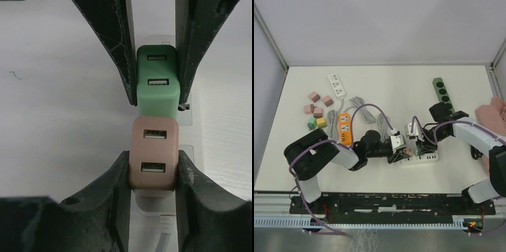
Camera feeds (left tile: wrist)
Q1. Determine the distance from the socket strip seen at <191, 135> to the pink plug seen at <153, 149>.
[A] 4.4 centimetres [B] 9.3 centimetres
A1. [B] 9.3 centimetres

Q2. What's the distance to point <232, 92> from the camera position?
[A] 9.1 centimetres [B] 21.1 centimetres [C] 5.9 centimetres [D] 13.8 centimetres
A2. [B] 21.1 centimetres

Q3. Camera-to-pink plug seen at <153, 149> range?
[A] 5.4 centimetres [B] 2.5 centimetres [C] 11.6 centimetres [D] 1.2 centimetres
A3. [C] 11.6 centimetres

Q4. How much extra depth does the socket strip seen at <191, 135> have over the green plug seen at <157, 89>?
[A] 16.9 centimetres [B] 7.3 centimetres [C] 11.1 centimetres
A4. [B] 7.3 centimetres

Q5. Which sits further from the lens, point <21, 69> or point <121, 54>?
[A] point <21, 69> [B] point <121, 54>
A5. [A] point <21, 69>

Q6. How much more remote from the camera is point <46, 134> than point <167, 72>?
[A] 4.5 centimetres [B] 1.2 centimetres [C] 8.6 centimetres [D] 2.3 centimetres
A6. [C] 8.6 centimetres

